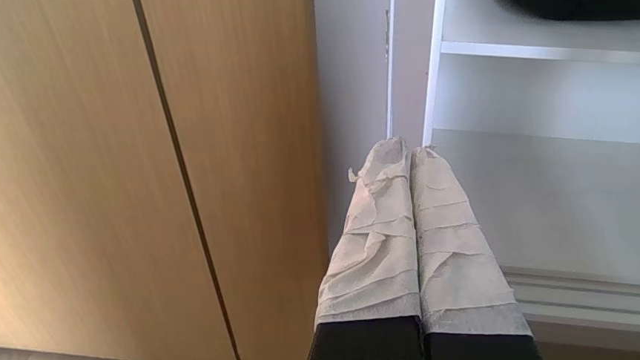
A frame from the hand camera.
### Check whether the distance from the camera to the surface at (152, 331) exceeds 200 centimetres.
No

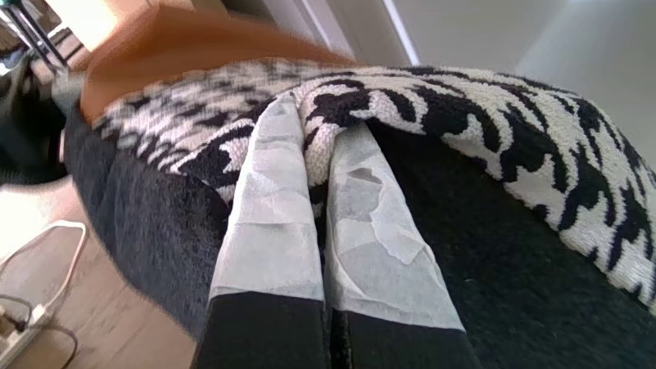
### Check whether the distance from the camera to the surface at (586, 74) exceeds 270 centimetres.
No

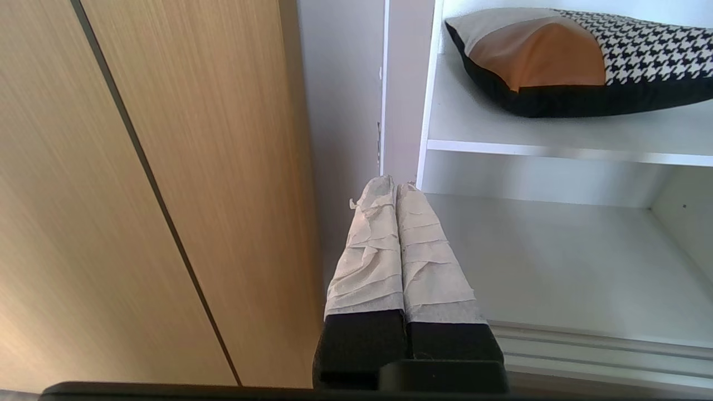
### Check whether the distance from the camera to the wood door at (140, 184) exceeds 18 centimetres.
Yes

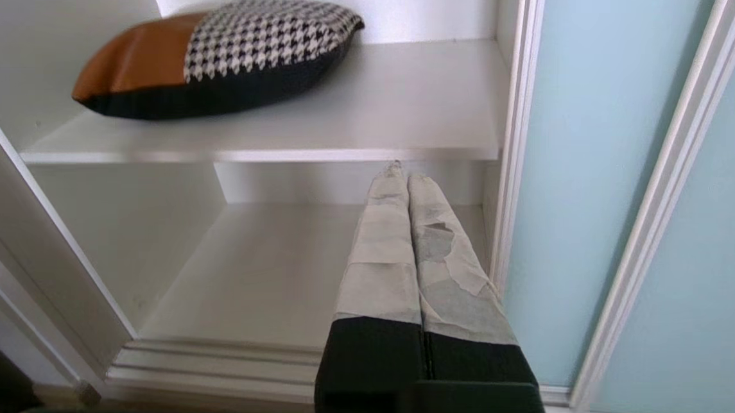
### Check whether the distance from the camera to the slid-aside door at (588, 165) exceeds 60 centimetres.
No

